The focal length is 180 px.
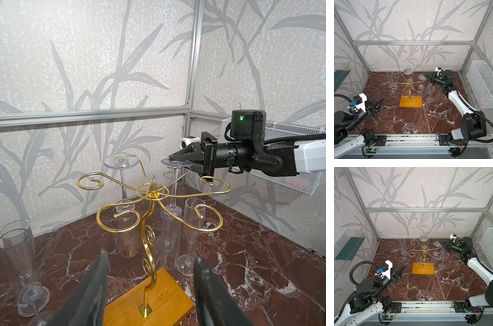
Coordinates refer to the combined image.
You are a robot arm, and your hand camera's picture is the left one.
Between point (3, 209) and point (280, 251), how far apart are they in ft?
3.092

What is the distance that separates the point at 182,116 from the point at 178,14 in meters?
0.431

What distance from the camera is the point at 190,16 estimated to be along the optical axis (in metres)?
0.865

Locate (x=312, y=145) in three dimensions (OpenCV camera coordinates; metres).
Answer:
(0.278, -0.029, 0.361)

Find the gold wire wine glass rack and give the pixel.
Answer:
[152, 190]

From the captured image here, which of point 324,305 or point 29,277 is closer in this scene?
point 29,277

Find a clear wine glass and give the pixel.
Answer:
(175,162)

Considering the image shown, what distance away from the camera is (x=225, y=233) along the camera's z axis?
0.715m

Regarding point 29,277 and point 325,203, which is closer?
point 29,277

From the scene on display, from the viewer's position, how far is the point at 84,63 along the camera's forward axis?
612 mm

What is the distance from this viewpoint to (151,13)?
2.377 feet

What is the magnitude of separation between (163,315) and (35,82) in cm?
69.1

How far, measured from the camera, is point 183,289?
503mm

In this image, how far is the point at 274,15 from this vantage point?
0.683 m

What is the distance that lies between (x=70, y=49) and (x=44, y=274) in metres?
0.649

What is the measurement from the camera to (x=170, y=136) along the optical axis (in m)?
1.010

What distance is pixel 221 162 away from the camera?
441 mm

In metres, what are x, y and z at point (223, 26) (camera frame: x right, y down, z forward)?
(0.261, -0.556, 0.819)

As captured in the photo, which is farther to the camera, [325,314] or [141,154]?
[141,154]
